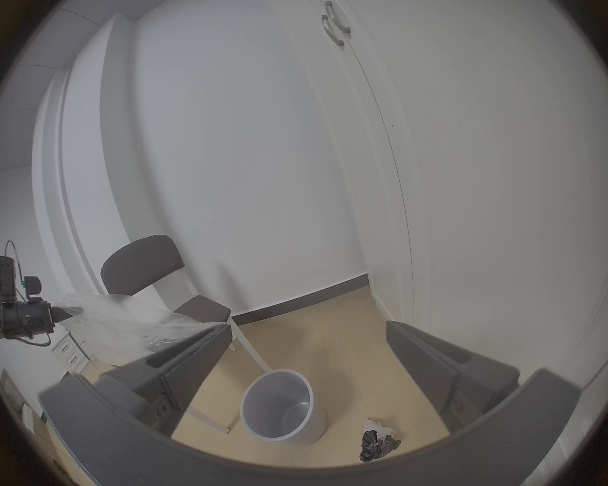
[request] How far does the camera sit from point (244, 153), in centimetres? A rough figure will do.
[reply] roughly 79 cm
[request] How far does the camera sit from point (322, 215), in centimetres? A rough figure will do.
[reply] roughly 91 cm
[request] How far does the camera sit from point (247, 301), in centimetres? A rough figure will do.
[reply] roughly 106 cm
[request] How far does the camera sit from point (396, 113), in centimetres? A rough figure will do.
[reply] roughly 21 cm
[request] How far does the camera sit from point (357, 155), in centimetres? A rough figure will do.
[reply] roughly 44 cm
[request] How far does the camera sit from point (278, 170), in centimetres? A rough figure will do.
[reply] roughly 83 cm
